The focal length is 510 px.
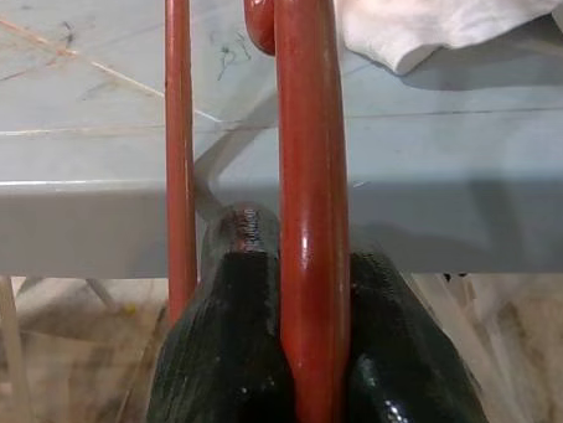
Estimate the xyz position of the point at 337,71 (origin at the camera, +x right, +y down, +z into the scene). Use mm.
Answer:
(8, -19, 67)

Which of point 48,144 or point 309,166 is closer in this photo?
point 309,166

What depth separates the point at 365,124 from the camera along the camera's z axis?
144 millimetres

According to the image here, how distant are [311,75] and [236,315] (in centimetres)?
3.2

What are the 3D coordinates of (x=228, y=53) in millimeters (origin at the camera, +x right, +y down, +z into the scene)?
(-21, -64, 202)

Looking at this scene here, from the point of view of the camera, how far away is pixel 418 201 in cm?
13.5

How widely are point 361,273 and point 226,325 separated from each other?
21 mm

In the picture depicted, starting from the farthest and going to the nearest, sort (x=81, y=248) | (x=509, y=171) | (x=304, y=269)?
(x=81, y=248) > (x=509, y=171) > (x=304, y=269)

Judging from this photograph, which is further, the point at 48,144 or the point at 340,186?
the point at 48,144

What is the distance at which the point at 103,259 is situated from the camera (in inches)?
6.24

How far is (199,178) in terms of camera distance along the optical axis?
0.459 feet

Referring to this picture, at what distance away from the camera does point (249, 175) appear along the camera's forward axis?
0.136 meters

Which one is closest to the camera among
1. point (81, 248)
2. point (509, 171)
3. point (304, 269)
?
point (304, 269)

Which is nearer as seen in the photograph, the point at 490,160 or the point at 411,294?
the point at 411,294

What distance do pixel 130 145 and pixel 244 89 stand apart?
0.162 feet

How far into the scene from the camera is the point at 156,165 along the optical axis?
0.140 metres

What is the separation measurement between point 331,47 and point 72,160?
102 mm

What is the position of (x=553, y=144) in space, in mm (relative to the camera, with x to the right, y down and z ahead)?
(69, -17, 130)

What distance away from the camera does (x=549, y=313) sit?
99.1 cm

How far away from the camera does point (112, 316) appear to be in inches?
41.47

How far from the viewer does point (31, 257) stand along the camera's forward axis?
16.0cm

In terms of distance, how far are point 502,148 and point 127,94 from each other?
0.396 feet

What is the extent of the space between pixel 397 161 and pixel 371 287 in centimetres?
6.9
